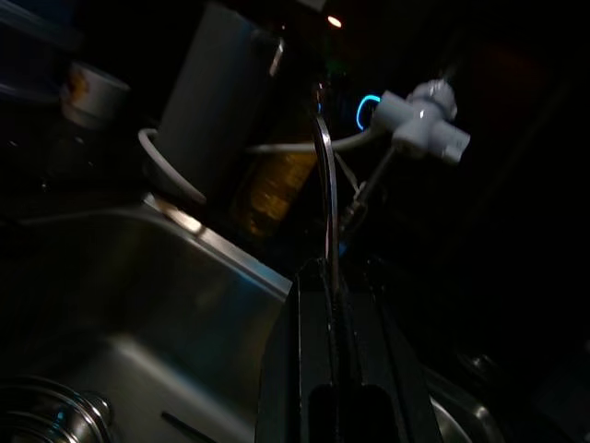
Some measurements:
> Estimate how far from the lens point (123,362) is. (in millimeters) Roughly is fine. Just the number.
467
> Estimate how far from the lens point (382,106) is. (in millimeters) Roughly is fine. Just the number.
304
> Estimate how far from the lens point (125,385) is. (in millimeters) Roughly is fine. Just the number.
448
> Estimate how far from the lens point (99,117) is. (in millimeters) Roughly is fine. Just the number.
535
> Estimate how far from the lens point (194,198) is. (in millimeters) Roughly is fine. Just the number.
453
